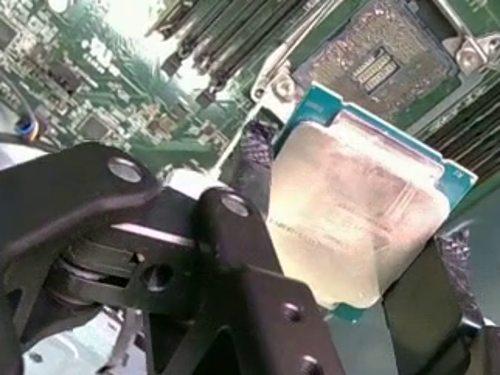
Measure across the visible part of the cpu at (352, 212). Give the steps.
Actual span ≈ 4.2 cm
Opposite edges: (271, 164), (418, 251)
Span in the image = √((418 - 271)² + (251 - 164)²) = 171 px
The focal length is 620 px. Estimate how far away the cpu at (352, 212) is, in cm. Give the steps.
Distance from the camera = focal length · actual span / span in the image = 620 · 4.2 / 171 = 15.2 cm
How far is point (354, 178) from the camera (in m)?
0.138
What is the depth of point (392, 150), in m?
0.139
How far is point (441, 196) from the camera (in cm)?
14.2
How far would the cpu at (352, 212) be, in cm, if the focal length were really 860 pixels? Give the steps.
Distance from the camera = focal length · actual span / span in the image = 860 · 4.2 / 171 = 21.1 cm
